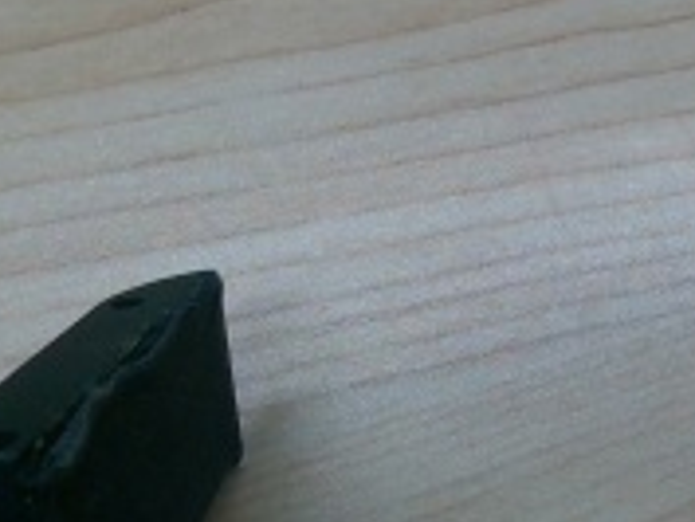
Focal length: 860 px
What distance separates the surface at [76, 162] from the camera?
Roughly 14.6cm from the viewpoint.

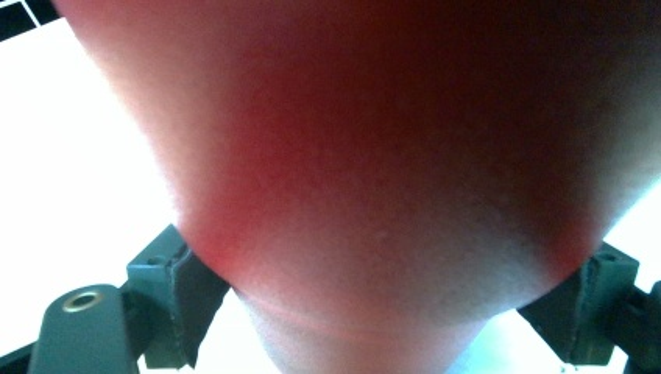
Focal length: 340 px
What distance separates the surface at [21, 234] from the camera?
Roughly 20.0cm from the viewpoint.

